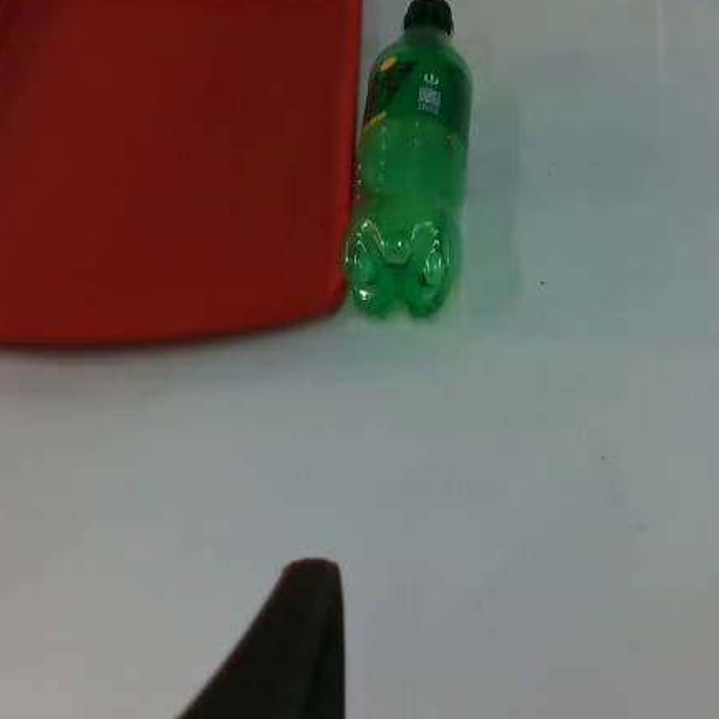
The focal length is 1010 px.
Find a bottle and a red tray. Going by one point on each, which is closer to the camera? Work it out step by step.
Bottle: pixel (401, 246), depth ≈ 48.1 cm
Red tray: pixel (133, 173), depth ≈ 60.0 cm
Compare the depths: 48.1 < 60.0
Closer to the camera: bottle
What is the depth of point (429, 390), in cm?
48.5
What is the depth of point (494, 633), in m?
0.41
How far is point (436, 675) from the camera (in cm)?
39.5
